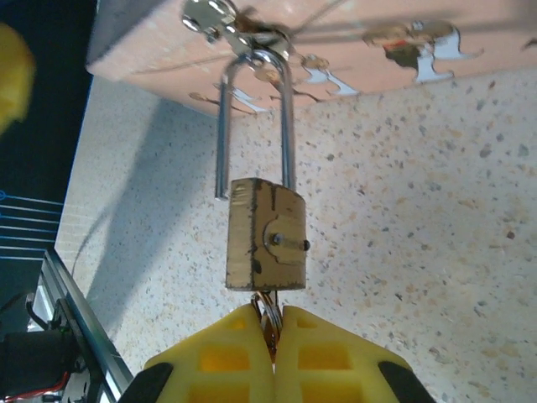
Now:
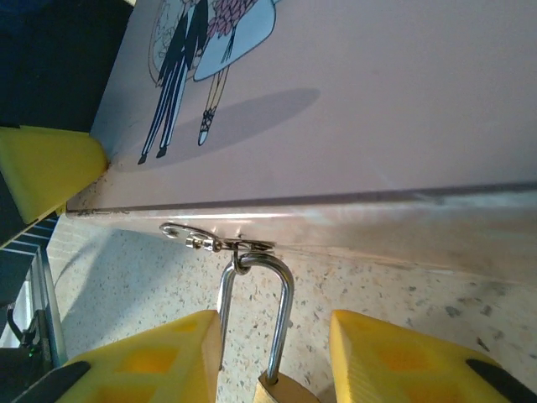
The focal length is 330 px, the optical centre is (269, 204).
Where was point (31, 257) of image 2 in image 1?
[39, 262]
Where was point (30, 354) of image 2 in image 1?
[61, 333]
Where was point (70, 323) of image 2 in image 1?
[95, 294]
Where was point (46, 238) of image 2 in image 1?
[52, 242]
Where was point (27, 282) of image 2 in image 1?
[40, 286]
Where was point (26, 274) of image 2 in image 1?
[38, 279]
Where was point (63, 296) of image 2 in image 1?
[82, 276]
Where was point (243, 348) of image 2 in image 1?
hidden
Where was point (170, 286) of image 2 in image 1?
[196, 199]
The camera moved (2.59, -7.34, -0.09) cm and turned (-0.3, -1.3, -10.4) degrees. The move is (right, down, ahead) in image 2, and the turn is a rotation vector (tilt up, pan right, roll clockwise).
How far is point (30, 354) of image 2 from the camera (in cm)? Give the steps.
In image 1: (61, 333)
Lens distortion: small
Without the rotation = (61, 333) rotated by (0.3, 1.3, 10.4) degrees = (52, 291)
Shift in y = 291 - 354 = -63 px
Pixels from centre = 291 - 204 = 87 px
Depth = (focal length * move down - pixels from centre * move ahead) / shift = (330 * (-7.34) - 87 * (-0.09)) / (-63) = (-2422.2 - (-7.83)) / (-63) = -2414.37 / (-63) = 38.3 cm
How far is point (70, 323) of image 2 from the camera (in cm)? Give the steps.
In image 1: (95, 294)
Lens distortion: small
Without the rotation = (95, 294) rotated by (0.3, 1.3, 10.4) degrees = (92, 259)
Shift in y = 259 - 323 = -64 px
Pixels from centre = 259 - 204 = 55 px
Depth = (focal length * move down - pixels from centre * move ahead) / shift = (330 * (-7.34) - 55 * (-0.09)) / (-64) = (-2422.2 - (-4.95)) / (-64) = -2417.25 / (-64) = 37.8 cm
